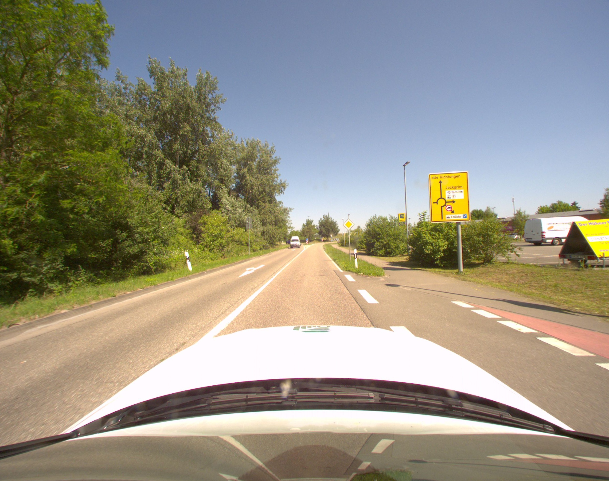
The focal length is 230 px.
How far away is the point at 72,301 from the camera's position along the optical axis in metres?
5.42

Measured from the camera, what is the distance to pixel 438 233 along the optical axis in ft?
40.0

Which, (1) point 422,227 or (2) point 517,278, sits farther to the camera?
(1) point 422,227

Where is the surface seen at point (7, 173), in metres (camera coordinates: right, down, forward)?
(-8.34, -1.80, 6.32)

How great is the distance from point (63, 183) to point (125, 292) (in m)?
3.99

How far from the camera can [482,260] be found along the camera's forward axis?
12.3 m

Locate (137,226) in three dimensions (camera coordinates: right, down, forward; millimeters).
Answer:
(-7958, -604, 10564)

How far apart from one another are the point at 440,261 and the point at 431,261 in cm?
102

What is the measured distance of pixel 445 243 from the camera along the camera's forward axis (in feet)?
38.8

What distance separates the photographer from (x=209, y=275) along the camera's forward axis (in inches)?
417

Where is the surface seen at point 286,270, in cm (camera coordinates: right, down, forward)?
(-110, 154, 1140)

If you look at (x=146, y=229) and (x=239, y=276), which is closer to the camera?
(x=239, y=276)

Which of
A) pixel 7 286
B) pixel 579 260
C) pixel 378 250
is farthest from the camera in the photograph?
pixel 378 250

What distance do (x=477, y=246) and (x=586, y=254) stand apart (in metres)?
3.43

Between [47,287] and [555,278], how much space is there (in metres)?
17.0

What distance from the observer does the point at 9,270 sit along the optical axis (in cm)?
622

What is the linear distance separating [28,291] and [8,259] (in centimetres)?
111

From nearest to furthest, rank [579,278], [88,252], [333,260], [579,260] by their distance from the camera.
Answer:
[579,278], [88,252], [579,260], [333,260]

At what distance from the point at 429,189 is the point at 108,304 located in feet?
39.5

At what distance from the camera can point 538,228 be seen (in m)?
21.3

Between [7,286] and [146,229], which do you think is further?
[146,229]

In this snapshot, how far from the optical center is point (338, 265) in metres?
13.0

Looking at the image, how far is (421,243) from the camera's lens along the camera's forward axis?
12.6 meters
